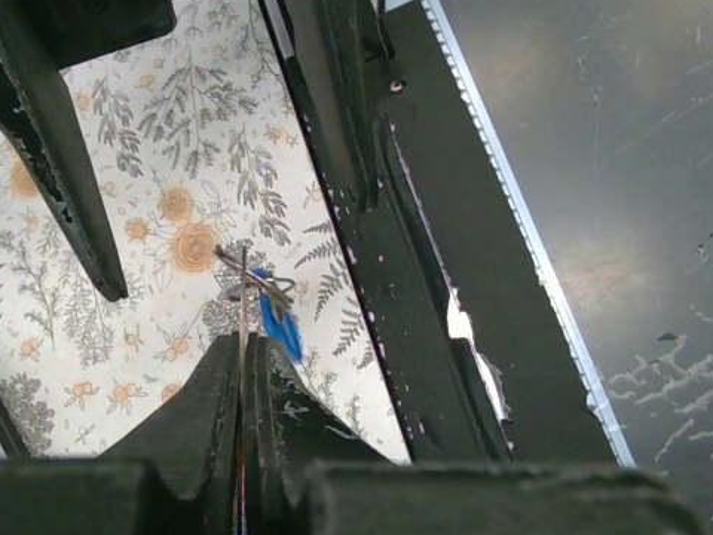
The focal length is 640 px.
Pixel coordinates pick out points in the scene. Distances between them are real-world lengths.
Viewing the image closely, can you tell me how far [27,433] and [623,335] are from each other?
441mm

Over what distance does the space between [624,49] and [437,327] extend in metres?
0.242

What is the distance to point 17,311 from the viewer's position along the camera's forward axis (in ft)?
1.634

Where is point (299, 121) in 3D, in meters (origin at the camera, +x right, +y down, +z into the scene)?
(-0.047, -0.118, 0.514)

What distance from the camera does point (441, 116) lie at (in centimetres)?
49.3

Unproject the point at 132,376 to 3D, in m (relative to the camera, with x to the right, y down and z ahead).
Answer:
(-0.173, 0.085, 0.475)

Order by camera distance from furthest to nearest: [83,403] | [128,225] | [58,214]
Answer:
[128,225], [83,403], [58,214]

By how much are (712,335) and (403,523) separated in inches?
18.26

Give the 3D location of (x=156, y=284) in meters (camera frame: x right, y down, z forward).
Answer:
(-0.159, 0.013, 0.490)

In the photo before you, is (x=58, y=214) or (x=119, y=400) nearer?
(x=58, y=214)

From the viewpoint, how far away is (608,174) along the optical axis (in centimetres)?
47.1

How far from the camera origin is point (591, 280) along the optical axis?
455 millimetres

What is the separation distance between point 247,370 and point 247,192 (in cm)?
39.9

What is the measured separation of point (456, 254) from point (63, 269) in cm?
31.4

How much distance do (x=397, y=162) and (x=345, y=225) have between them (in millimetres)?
61

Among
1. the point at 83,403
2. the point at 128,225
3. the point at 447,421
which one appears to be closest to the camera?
the point at 447,421

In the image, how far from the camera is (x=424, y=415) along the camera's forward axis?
0.446 metres

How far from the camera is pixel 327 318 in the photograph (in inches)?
18.50

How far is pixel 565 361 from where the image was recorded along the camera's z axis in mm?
444

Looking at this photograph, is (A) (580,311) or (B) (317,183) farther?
(B) (317,183)

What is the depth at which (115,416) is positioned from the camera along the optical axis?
0.469 metres

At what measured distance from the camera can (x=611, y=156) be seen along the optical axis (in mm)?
473
